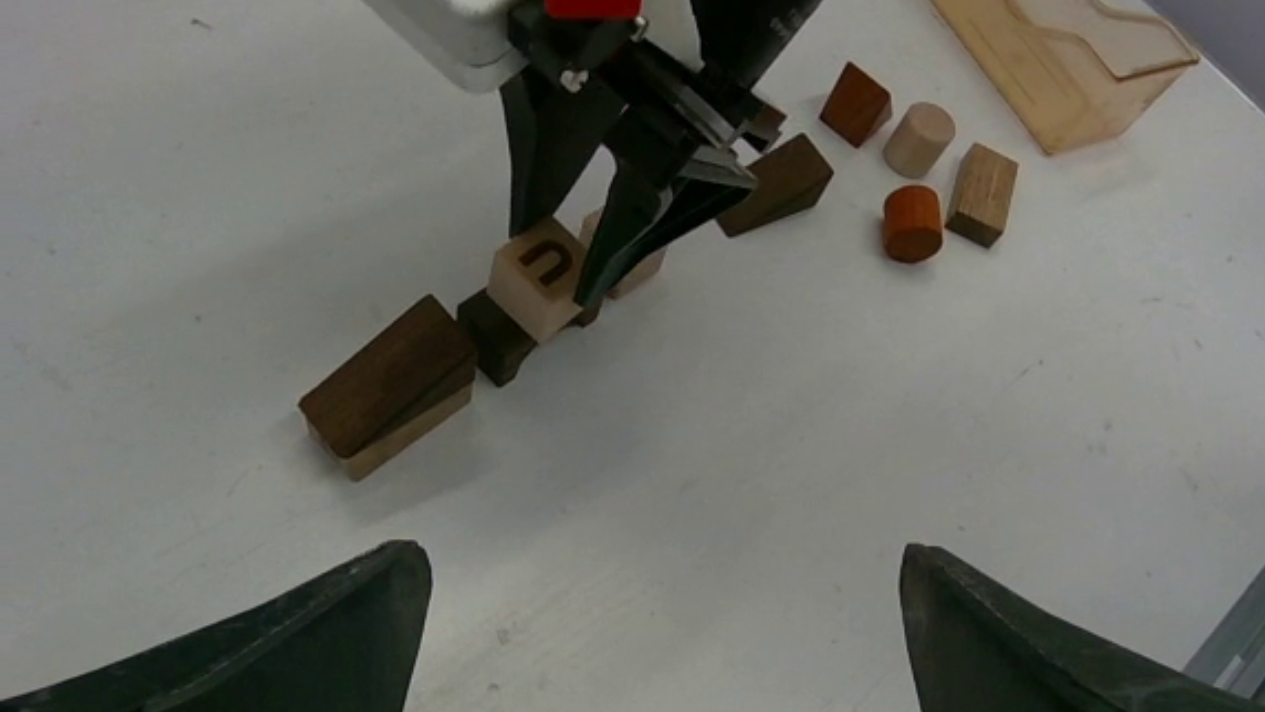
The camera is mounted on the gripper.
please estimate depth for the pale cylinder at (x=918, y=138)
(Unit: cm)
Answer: 47 cm
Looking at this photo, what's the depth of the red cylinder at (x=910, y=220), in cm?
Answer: 45 cm
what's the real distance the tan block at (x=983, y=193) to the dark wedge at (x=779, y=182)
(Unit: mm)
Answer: 125 mm
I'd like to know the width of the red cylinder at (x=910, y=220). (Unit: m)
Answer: 0.03 m
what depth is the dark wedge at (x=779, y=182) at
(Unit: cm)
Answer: 45 cm
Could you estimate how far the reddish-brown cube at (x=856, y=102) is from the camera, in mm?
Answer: 477 mm
